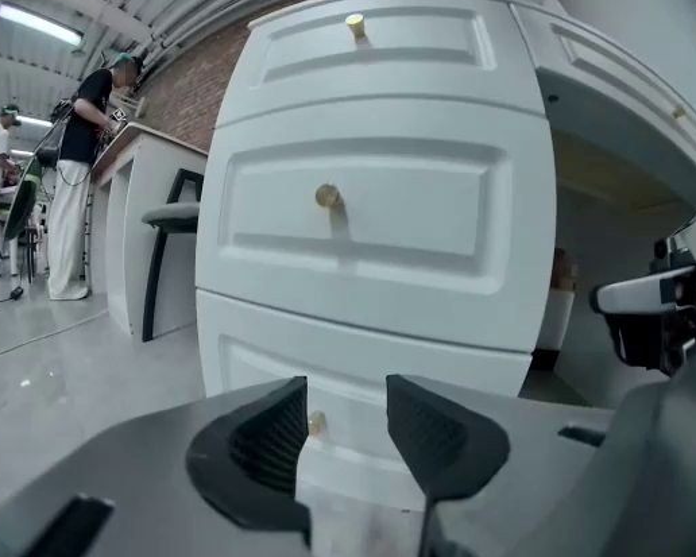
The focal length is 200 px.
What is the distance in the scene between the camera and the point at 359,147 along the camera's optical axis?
0.163m

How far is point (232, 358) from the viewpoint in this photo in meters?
0.237

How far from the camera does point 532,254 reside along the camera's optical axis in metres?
0.130

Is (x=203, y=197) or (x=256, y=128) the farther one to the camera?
(x=203, y=197)

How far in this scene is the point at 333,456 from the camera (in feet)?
0.711

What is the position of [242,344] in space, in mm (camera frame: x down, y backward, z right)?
(81, -227, -130)

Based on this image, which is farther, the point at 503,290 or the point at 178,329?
the point at 178,329

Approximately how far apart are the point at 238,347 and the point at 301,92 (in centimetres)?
30.8

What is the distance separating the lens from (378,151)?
15.9cm

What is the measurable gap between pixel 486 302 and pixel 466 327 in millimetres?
25

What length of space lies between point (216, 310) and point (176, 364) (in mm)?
678

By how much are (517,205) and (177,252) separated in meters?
0.955

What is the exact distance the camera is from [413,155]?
0.499 ft

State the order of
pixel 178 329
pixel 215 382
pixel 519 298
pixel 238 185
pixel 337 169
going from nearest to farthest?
1. pixel 519 298
2. pixel 337 169
3. pixel 238 185
4. pixel 215 382
5. pixel 178 329

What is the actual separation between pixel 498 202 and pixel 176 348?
3.295 ft

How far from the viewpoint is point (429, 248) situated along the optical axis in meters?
0.154

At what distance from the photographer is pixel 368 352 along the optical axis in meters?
0.178

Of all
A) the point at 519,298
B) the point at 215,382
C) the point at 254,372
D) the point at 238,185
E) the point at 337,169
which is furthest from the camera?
the point at 215,382

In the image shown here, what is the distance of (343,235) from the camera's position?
0.173m

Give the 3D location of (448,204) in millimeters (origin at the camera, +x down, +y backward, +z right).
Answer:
(-59, -147, 80)

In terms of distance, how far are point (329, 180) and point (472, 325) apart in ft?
0.575

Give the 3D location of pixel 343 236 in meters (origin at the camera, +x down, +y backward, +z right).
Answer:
(-0.036, -0.173, -0.004)
